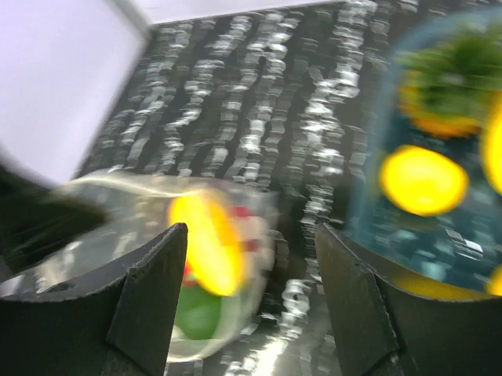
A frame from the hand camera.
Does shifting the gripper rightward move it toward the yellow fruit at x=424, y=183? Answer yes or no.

Yes.

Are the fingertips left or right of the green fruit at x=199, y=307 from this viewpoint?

Right.

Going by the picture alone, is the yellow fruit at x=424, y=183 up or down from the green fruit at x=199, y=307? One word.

Up.

